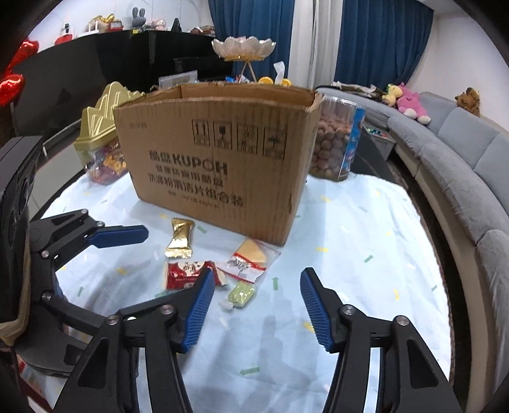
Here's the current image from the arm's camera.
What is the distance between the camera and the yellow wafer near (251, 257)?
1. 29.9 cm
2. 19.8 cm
2. 19.8 cm
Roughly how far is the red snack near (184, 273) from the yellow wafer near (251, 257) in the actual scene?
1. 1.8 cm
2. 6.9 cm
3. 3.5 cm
2. 6.9 cm
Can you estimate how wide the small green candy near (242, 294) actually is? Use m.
0.020 m
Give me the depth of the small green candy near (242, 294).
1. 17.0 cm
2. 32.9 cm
1. 17.0 cm
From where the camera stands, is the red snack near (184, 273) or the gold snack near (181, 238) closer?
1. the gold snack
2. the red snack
2. the red snack
